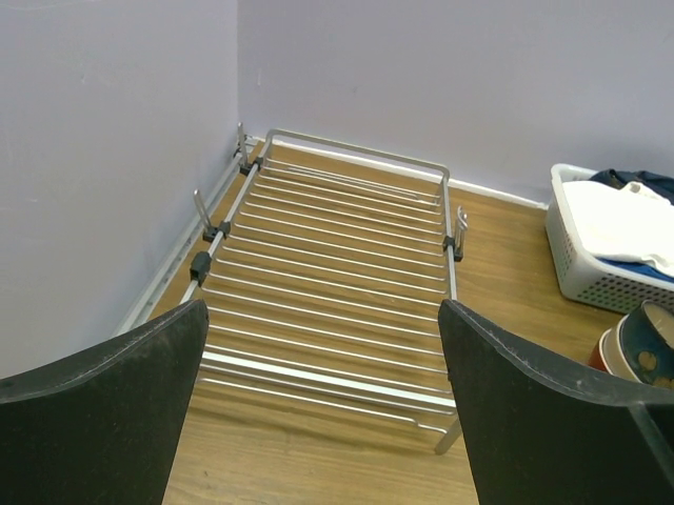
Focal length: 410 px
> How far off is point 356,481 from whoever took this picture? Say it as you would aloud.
forty centimetres
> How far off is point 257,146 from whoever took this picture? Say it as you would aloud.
eighty centimetres
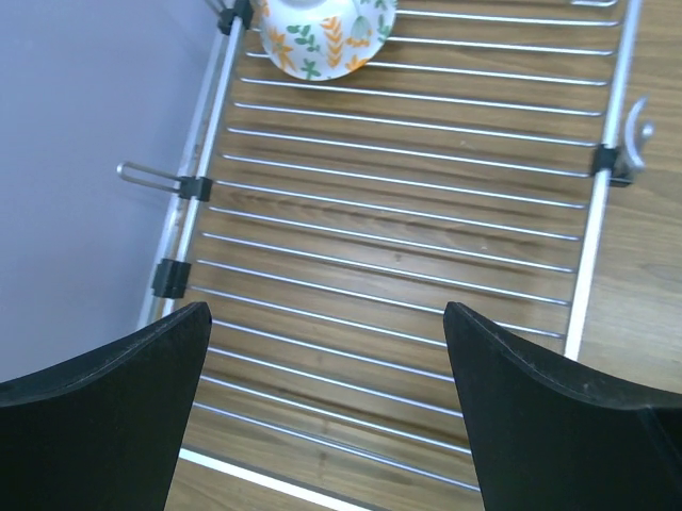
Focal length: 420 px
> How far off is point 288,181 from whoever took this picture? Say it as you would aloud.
forty centimetres
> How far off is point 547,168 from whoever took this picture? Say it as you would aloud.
thirty-five centimetres
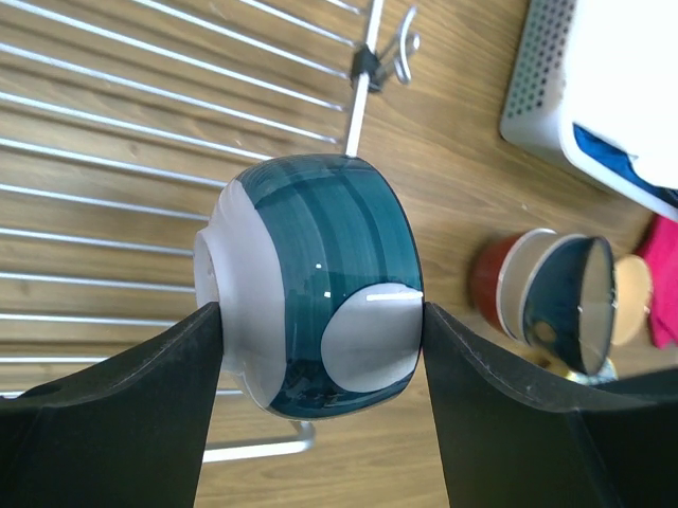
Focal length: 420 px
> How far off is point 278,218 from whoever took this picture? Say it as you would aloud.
thirteen centimetres
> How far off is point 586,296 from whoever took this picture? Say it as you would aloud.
thirty-three centimetres
